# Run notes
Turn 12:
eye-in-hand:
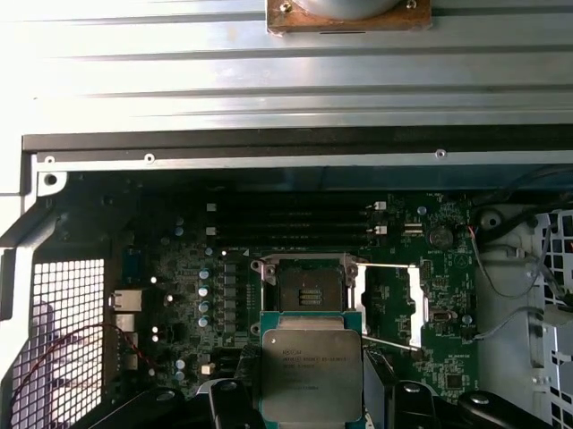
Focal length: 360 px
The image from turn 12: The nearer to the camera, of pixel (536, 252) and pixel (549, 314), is pixel (549, 314).
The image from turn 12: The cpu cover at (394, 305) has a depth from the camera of 31 centimeters.
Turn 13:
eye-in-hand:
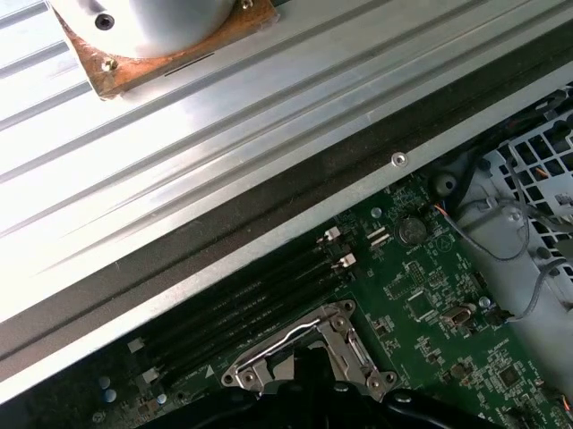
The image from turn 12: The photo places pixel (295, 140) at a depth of 17 centimeters.
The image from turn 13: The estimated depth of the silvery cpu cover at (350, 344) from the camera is 24 centimeters.
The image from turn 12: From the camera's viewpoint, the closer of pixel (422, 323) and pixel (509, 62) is pixel (422, 323).
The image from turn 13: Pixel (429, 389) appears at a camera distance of 24 centimeters.
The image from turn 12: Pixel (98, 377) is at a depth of 27 centimeters.
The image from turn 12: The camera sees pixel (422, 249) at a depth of 31 centimeters.
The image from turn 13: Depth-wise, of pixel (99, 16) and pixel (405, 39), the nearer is pixel (99, 16).
